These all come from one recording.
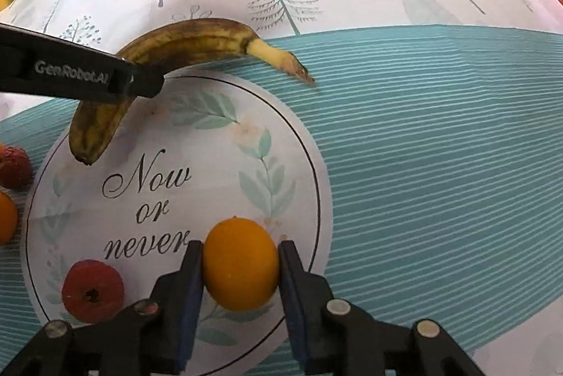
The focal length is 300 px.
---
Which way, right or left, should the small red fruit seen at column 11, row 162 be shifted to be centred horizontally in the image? right
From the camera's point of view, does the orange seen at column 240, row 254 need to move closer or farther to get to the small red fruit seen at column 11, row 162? farther
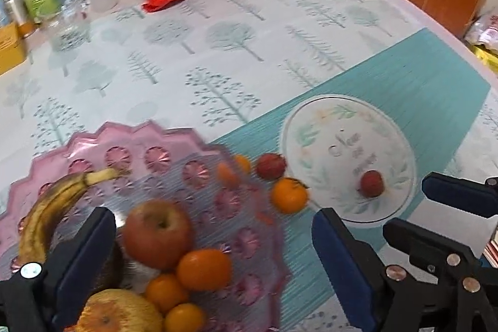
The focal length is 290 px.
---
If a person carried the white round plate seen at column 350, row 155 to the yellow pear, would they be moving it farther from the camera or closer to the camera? closer
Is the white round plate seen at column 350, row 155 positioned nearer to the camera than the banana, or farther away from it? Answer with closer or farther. farther
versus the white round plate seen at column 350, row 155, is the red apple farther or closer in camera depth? closer
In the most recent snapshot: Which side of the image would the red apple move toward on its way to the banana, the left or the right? left
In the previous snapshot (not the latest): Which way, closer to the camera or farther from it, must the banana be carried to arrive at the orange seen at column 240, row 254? closer
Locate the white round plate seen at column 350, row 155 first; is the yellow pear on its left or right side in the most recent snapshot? left
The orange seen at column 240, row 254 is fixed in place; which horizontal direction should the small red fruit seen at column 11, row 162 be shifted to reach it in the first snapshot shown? right
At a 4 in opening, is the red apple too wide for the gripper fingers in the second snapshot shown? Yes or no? no
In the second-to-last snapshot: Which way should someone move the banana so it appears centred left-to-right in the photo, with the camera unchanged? right
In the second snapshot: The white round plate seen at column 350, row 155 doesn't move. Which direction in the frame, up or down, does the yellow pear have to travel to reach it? up
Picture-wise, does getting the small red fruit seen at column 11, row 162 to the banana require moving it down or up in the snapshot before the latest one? up
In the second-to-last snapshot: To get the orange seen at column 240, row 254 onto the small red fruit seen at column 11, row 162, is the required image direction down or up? up
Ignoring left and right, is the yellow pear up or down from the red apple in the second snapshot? down
